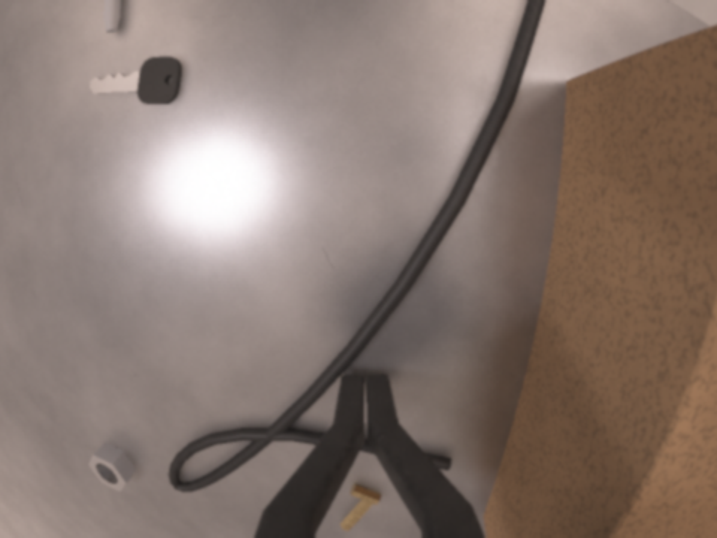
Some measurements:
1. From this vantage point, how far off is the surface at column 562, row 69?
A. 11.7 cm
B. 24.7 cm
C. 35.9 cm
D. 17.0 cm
A
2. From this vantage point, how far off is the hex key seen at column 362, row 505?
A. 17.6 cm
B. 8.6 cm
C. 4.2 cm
A
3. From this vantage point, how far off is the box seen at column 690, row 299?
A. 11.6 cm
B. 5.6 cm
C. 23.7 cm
B
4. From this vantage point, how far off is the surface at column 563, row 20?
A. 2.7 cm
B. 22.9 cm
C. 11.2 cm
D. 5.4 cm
C
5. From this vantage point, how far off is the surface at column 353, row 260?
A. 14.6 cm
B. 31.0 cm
A
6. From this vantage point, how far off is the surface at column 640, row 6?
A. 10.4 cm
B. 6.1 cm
A
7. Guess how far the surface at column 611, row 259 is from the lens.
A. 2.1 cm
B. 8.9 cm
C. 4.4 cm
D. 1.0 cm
B
